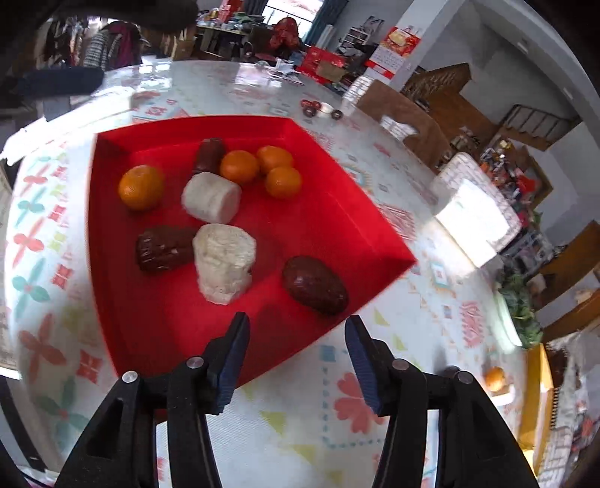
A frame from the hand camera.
> Tell me the distance from the viewpoint to the tangerine seen at (141, 187).
13.1 cm
> distance from camera to pixel (461, 109)?
256.8 cm
> From where this photo was taken, how far away is the tray seen at (113, 240)?
12.7 cm
> the depth at pixel (221, 178)?
15.5 cm
